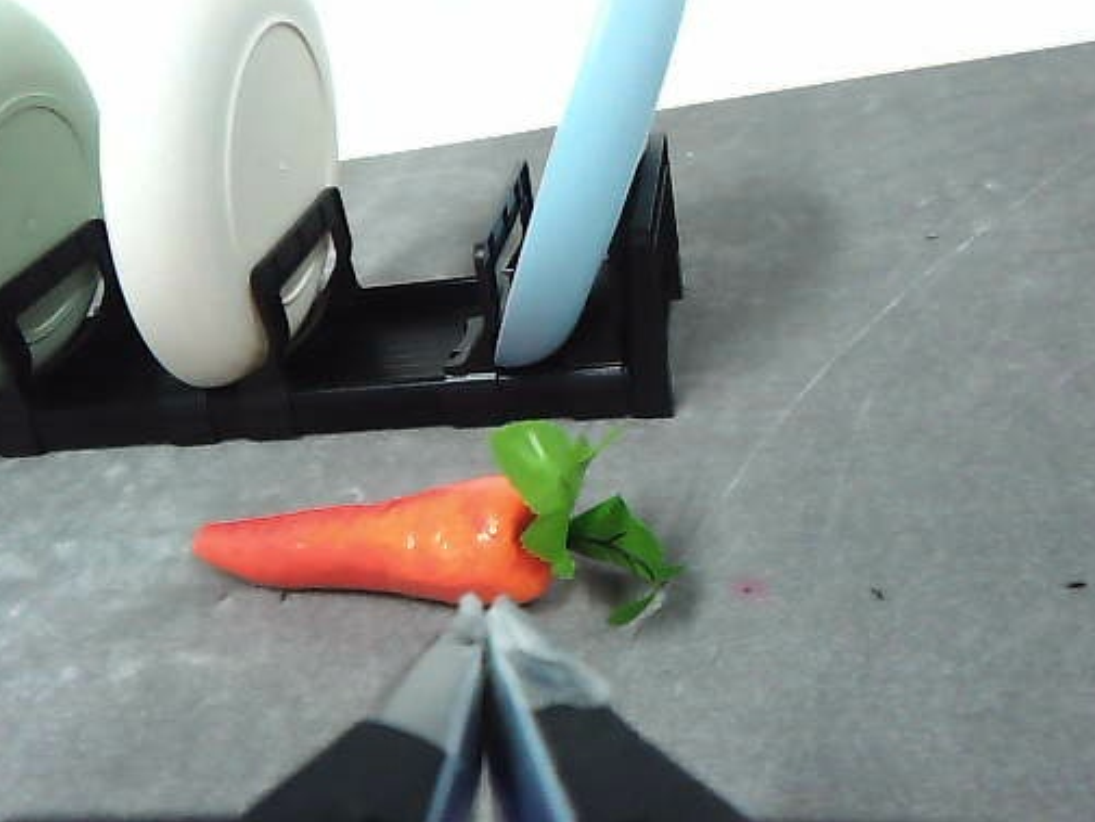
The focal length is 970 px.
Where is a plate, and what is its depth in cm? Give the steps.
Location: (597, 146)
Opposite edges: (559, 131), (639, 158)
Size in the image = √((639 − 559)² + (158 − 131)²) = 84 px
True size ≈ 2.8 cm
Depth = focal length × true size / size in the image = 970 × 2.8 / 84 = 32.3 cm
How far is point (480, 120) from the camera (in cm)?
75.9
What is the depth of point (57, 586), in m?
0.378
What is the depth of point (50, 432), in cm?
46.7
